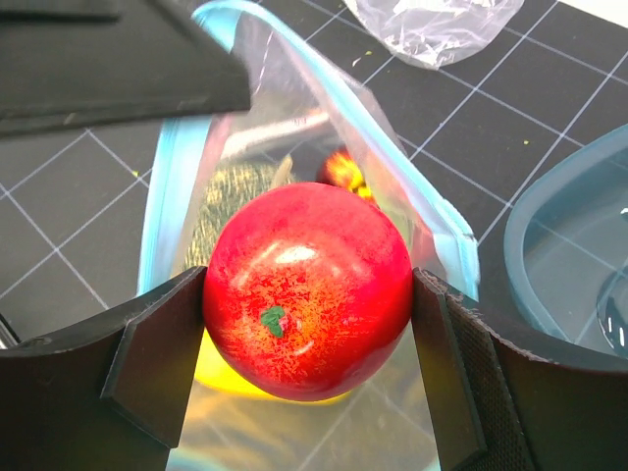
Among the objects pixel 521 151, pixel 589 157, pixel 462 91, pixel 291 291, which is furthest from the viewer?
pixel 462 91

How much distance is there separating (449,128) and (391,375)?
0.864ft

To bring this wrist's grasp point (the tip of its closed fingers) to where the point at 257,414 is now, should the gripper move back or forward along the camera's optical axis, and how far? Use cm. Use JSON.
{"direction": "forward", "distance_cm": 15.9}

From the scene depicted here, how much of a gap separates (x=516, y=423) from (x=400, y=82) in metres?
0.432

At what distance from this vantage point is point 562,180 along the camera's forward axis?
0.288 meters

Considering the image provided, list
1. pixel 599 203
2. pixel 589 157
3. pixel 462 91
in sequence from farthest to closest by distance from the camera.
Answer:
pixel 462 91 → pixel 599 203 → pixel 589 157

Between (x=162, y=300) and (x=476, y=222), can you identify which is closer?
(x=162, y=300)

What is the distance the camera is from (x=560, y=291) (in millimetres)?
331

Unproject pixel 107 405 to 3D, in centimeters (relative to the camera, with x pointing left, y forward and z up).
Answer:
(4.2, 7.6, -3.4)

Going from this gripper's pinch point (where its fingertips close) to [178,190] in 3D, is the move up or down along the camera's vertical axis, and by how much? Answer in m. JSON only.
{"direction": "up", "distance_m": 0.031}

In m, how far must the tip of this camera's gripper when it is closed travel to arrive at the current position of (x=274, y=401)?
0.202

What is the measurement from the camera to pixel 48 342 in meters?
0.076

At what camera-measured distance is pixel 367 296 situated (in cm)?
11.3

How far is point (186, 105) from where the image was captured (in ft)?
0.312

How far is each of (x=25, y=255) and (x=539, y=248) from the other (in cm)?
49.8

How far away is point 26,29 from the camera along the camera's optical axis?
0.077 metres

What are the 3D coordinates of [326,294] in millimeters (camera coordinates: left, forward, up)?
(-3, 111, -17)

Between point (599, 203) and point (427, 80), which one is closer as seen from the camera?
point (599, 203)

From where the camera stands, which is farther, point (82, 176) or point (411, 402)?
point (82, 176)

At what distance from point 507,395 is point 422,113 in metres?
0.394

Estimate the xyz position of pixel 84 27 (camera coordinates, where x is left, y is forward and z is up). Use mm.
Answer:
(49, 81, 44)

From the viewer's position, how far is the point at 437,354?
0.382 ft

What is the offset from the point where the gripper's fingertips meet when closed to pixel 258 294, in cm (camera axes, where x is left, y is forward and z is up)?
(1.4, -3.7, 0.1)

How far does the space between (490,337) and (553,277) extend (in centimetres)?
30.6

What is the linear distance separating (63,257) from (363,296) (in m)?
0.375

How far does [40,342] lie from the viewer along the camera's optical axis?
0.076 m

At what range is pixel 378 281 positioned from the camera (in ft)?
0.380
